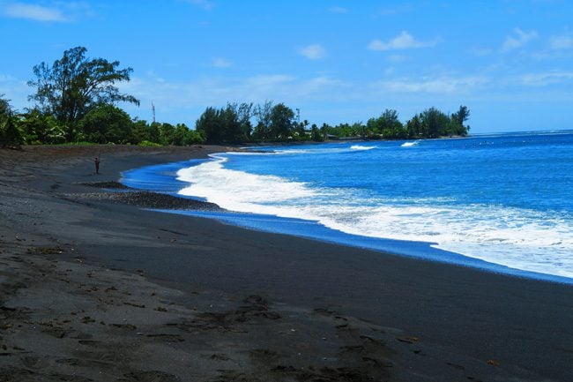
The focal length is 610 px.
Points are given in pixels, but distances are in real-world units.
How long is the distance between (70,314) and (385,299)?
341 centimetres

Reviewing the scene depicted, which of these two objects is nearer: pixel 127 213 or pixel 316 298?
pixel 316 298

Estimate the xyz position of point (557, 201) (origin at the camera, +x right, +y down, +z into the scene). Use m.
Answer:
(8.10, 0.32, 18.25)

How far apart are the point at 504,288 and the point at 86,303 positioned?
16.6 feet

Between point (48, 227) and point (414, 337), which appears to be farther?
point (48, 227)

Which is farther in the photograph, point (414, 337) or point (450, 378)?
point (414, 337)

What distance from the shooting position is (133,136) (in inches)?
2948

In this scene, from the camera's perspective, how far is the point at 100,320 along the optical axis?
504 centimetres

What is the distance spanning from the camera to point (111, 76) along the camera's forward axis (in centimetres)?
7606

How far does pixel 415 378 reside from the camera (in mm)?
4383

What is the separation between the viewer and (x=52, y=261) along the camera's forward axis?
7285 millimetres

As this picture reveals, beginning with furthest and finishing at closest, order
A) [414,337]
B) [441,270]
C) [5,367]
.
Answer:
[441,270]
[414,337]
[5,367]

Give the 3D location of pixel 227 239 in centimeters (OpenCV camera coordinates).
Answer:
(-108, 89, 1123)

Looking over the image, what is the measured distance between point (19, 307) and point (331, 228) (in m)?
9.27

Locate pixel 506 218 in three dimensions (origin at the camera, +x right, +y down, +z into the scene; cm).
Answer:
(527, 65, 1463)

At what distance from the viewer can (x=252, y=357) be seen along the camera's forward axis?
4.48 meters

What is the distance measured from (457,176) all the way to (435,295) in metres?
25.4

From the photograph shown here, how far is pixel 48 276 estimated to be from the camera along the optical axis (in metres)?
6.37

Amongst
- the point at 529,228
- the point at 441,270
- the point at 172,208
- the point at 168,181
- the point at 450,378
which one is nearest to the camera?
the point at 450,378

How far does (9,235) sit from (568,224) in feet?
36.3

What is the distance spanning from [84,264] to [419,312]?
4025mm

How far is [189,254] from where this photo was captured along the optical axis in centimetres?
915

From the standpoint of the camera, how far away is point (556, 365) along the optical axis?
488cm
